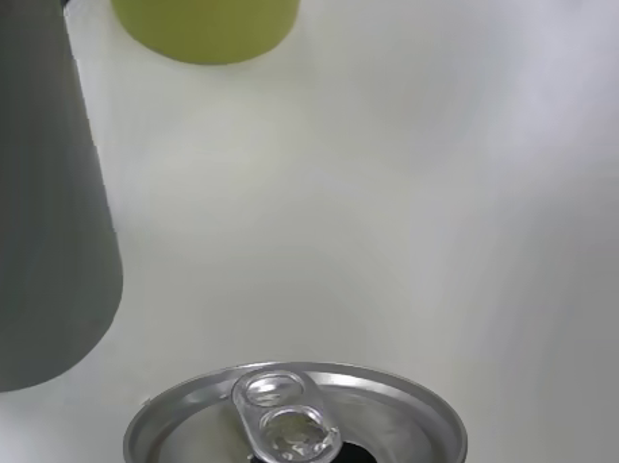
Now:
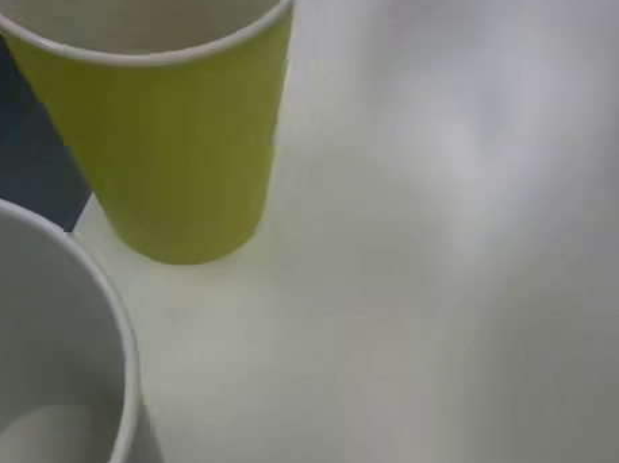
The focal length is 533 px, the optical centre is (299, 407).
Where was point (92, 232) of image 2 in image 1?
[87, 11]
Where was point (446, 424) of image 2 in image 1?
[467, 289]
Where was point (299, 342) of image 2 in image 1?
[308, 169]
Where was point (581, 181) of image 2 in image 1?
out of view
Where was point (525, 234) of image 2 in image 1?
[597, 102]
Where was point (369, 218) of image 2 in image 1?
[416, 53]
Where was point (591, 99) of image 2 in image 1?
out of view
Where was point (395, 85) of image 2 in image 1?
out of view
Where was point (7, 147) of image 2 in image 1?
out of view
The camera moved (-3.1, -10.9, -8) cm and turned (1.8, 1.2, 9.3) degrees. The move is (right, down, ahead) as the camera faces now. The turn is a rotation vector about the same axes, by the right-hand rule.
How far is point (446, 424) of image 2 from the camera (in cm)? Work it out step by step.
Match in image 1: (467, 289)
Lens distortion: small
Without the rotation = (467, 289) rotated by (-1.8, -1.2, -9.3) degrees = (434, 283)
Disparity in y = 283 - 424 = -141 px
Pixels from centre = 283 - 407 = -124 px
Depth = (focal length * move down - pixels from centre * move ahead) / disparity = (533 * (-10.9) - (-124) * (-8)) / (-141) = (-5809.7 - 992) / (-141) = -6801.7 / (-141) = 48.2 cm
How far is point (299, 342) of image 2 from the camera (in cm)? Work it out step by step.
Match in image 1: (308, 169)
Lens distortion: small
Without the rotation = (308, 169) rotated by (-1.8, -1.2, -9.3) degrees = (260, 191)
Disparity in y = 191 - 342 = -151 px
Pixels from centre = 191 - 407 = -216 px
Depth = (focal length * move down - pixels from centre * move ahead) / disparity = (533 * (-10.9) - (-216) * (-8)) / (-151) = (-5809.7 - 1728) / (-151) = -7537.7 / (-151) = 49.9 cm
